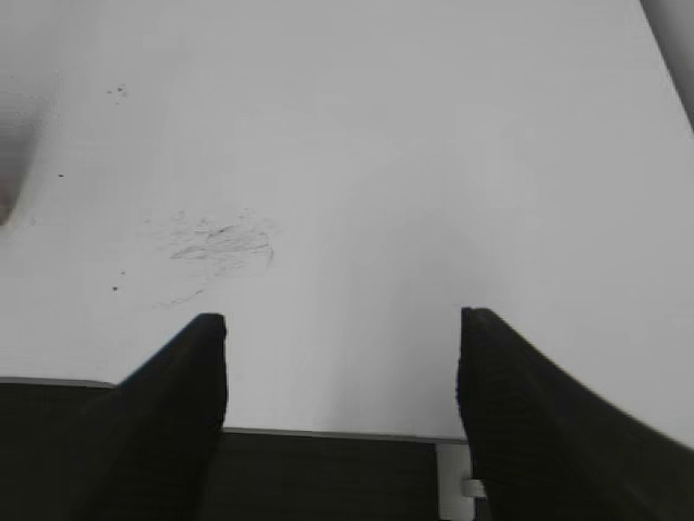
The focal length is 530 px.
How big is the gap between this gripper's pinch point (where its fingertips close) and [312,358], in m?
0.234

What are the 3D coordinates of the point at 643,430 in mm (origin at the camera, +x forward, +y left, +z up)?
(75, -41, -26)

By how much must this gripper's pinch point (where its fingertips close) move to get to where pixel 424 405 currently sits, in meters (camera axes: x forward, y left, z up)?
(0.211, -0.048, -0.077)

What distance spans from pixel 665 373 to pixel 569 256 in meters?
0.095

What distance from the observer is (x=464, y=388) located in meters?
0.116

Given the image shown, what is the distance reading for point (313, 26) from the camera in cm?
51.9

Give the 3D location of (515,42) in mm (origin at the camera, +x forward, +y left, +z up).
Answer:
(503, -156, 185)

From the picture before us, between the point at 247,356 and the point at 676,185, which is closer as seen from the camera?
the point at 247,356

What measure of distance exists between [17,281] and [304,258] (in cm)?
20.2

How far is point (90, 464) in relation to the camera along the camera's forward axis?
0.066 meters

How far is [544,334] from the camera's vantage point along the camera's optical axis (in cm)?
35.5

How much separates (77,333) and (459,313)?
25.7cm

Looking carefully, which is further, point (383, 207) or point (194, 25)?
point (194, 25)

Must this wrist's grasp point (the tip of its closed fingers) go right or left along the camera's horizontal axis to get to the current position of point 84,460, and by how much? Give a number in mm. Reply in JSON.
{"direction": "left", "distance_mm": 32}

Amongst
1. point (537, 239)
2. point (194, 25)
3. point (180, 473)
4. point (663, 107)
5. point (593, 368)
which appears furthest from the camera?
point (194, 25)

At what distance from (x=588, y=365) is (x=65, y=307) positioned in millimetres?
351

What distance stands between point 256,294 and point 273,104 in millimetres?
182

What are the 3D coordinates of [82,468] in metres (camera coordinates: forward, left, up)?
(0.065, 0.032, -0.028)

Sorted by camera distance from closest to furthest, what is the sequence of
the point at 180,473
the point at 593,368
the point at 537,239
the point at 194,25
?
the point at 180,473, the point at 593,368, the point at 537,239, the point at 194,25

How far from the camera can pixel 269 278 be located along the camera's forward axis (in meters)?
0.378

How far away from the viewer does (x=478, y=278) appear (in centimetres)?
37.6

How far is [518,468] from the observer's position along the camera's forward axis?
8.8 cm

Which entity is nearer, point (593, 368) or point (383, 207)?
point (593, 368)

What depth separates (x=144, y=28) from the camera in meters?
0.518

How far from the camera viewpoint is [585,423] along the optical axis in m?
0.076

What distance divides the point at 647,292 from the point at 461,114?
0.201 m

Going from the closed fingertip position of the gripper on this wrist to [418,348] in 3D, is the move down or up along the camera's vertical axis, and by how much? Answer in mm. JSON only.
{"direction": "down", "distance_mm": 46}
